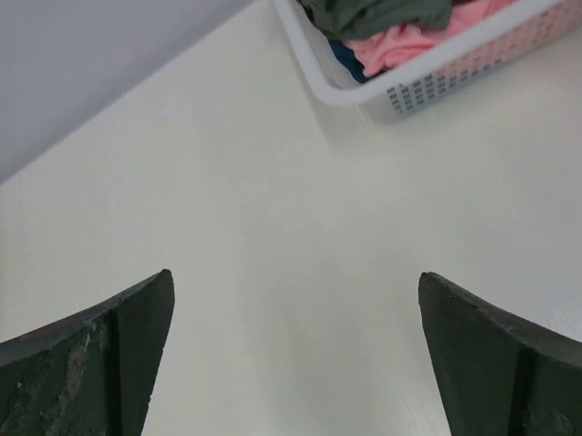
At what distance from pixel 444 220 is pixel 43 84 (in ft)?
1.88

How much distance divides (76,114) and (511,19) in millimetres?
612

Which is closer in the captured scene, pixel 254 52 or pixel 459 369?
pixel 459 369

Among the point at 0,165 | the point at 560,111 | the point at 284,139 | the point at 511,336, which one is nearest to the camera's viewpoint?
the point at 511,336

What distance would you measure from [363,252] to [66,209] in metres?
0.45

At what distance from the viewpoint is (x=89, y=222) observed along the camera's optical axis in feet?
1.85

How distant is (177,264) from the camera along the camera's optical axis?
1.533 ft

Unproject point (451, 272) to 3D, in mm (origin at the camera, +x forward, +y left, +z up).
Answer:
(330, -132, -45)

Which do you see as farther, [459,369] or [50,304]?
[50,304]

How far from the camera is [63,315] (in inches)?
20.71

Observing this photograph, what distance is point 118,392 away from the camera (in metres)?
0.10

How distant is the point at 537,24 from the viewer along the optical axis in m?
0.32

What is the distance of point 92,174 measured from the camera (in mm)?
596

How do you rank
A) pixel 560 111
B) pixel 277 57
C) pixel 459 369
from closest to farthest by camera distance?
pixel 459 369, pixel 560 111, pixel 277 57

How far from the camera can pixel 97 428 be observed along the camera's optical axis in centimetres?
9.4

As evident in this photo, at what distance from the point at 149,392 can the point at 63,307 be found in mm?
478

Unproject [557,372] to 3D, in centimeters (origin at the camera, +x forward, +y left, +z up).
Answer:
(6.7, -4.5, -2.6)

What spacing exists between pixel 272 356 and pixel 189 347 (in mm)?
97

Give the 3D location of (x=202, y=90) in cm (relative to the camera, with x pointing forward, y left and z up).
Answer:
(54.6, 11.6, 16.9)

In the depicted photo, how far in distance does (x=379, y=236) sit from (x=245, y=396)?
192 mm

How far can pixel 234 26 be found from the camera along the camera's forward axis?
0.56m

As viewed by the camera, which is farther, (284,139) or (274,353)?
(284,139)

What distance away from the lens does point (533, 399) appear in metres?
0.07
